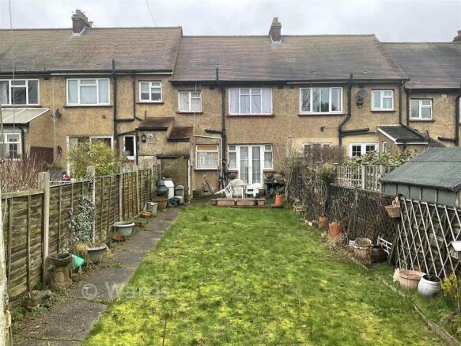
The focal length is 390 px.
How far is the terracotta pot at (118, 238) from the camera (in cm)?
835.0
